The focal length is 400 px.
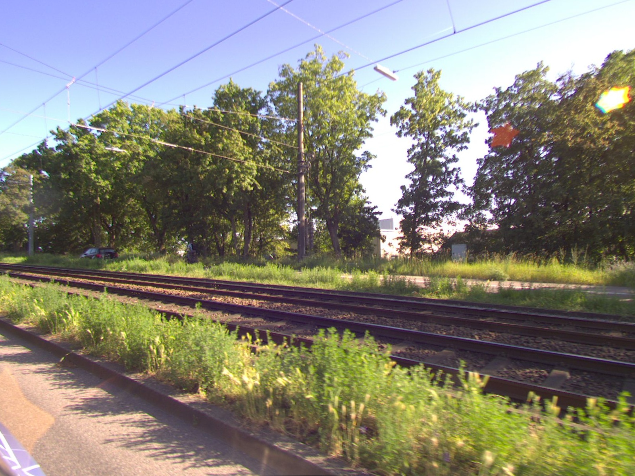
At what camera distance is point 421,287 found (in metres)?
10.8

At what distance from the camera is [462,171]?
2511cm

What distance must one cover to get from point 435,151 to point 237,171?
13263 millimetres

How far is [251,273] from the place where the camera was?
50.5ft

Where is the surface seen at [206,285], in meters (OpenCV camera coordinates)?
(-4.09, 1.68, 14.53)

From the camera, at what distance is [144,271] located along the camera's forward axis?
65.4 ft

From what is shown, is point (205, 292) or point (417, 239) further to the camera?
point (417, 239)

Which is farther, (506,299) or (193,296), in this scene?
(193,296)

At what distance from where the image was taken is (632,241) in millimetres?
21479

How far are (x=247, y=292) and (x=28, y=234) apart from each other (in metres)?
62.1

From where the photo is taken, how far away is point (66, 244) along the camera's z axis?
2528 inches

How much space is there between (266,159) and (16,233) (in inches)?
1922

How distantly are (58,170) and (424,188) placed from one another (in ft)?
115

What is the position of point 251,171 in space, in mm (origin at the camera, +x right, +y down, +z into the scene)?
(-3741, -3703, 22552)

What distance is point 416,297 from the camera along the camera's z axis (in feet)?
33.2

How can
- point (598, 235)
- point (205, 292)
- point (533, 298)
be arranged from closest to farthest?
point (533, 298)
point (205, 292)
point (598, 235)

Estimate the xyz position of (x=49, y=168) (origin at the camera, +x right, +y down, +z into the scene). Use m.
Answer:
(-27.73, -6.98, 40.56)

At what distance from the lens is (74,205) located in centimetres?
3723

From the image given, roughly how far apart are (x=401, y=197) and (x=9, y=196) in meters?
58.4

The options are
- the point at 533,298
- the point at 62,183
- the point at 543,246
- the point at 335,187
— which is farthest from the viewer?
the point at 62,183

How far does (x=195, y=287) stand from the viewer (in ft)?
41.0

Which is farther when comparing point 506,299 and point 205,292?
point 205,292

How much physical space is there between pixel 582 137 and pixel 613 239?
544 cm
